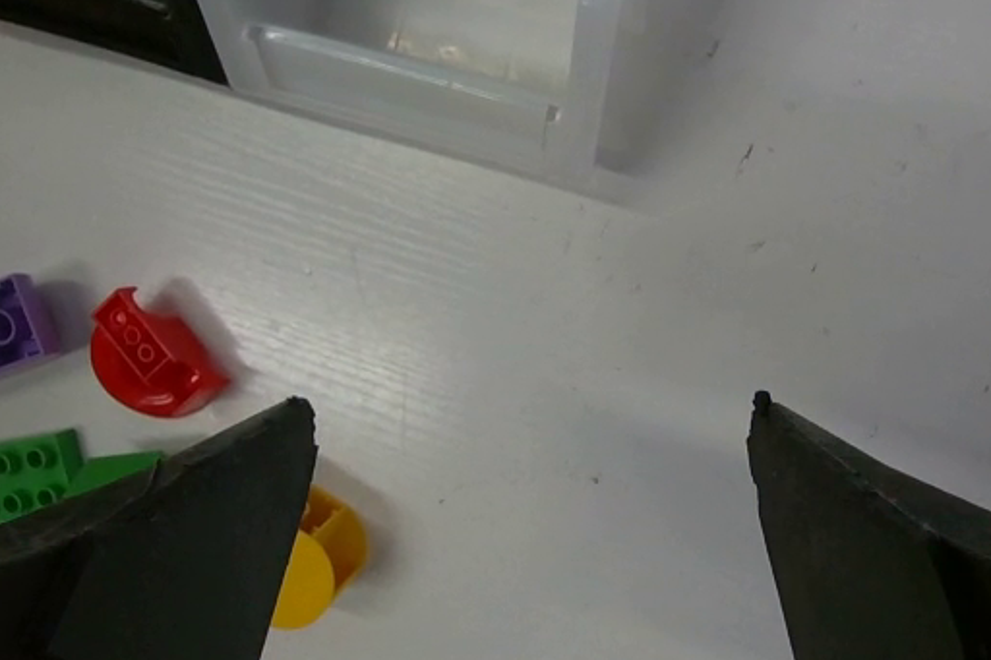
Operator: in this photo, which way does the green plate at 0,475 have to slide to end up at the white bin at 589,37: right or left?
Robot: right
Operator: Up or down: where is the white bin at 589,37 in the image relative to the green plate at 0,475?
Robot: up
Operator: fingertips past the green plate at 0,475 after moving the gripper 3.3 in forward?
Robot: yes
Operator: Quick check: if the gripper pushes 2 in straight ahead, do the fingertips stop short of the white bin at 589,37?
Robot: yes
